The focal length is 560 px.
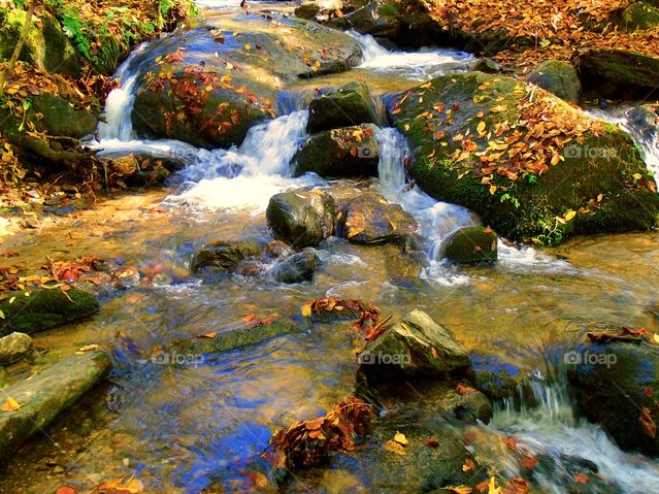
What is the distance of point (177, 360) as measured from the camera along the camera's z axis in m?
5.01

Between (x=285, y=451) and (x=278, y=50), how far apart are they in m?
8.40

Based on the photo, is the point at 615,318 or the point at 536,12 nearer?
the point at 615,318

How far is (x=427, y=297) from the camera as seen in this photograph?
5818 millimetres

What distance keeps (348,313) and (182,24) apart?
8.48 metres

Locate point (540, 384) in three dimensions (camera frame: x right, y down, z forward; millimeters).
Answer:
(1773, 1142, 4670)

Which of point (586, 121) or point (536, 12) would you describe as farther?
point (536, 12)

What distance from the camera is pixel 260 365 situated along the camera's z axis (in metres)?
4.90

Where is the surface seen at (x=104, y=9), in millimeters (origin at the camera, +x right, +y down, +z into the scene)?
(-4076, -4328, 10272)

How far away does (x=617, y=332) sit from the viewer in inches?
186

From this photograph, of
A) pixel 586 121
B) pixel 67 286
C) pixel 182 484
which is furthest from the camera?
pixel 586 121

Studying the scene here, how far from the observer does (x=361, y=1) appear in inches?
515

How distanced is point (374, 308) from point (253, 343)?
120 cm

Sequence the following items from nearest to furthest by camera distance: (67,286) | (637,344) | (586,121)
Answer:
(637,344), (67,286), (586,121)

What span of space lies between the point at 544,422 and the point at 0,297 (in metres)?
4.94

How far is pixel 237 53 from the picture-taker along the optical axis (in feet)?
33.4

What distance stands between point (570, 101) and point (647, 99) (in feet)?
4.17

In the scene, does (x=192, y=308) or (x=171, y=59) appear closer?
(x=192, y=308)

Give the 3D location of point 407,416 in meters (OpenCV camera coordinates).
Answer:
(0.58, 1.24, 4.19)

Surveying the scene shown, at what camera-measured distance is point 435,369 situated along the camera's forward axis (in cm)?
444

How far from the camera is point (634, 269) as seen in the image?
6013mm

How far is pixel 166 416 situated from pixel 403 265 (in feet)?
10.3

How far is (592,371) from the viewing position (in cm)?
452
